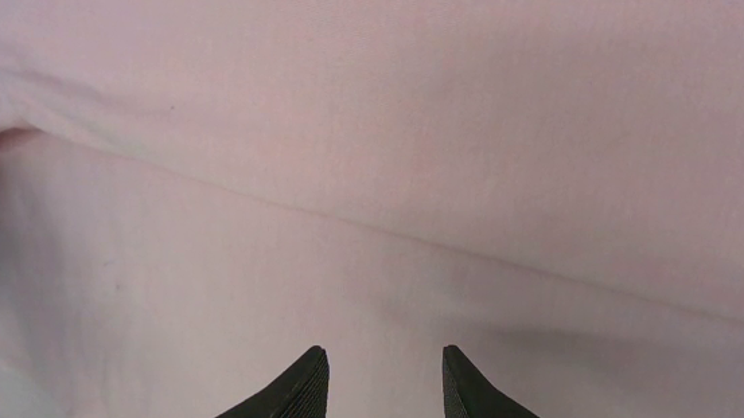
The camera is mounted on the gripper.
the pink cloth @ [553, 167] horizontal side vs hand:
Right
